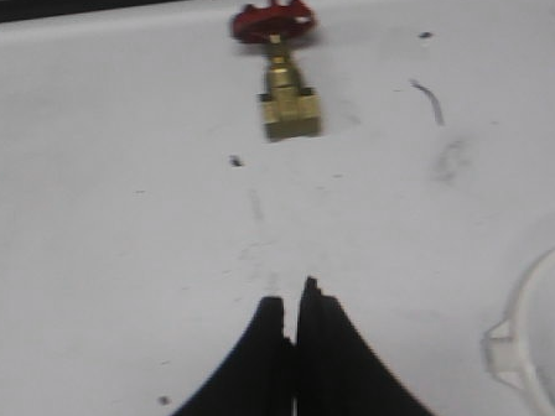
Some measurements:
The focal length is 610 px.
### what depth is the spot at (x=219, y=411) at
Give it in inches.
3.2 inches

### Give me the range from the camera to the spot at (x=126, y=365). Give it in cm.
33.8 centimeters

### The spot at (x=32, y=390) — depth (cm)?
33.7 centimeters

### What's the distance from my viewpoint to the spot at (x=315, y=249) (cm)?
35.0 centimeters

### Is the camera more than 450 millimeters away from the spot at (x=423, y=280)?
no

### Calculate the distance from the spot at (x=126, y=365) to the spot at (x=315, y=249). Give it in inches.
4.8 inches

